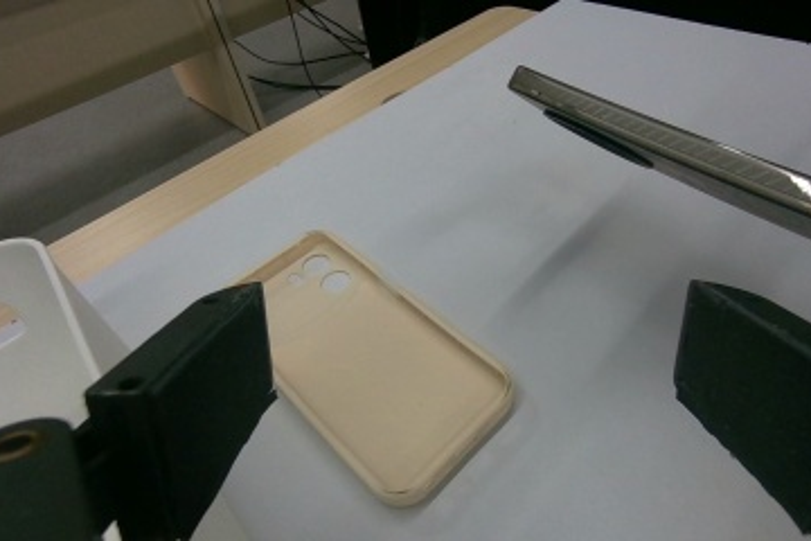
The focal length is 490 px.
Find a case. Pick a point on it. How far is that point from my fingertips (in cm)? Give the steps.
Where the fingertips would meet: pixel (475, 303), depth ≈ 11.4 cm
Case: pixel (379, 395), depth ≈ 23.8 cm
Forward = object depth − fingertip depth = 23.8 − 11.4 = 12.4 cm
Right of the fingertips ≈ -3.6 cm
Down from the fingertips ≈ 5.3 cm
Total distance = √(forward² + right² + down²) = √(12.4² + (-3.6)² + 5.3²) = 14.0 cm
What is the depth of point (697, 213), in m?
0.31
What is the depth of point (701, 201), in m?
0.31
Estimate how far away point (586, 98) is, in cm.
19.0
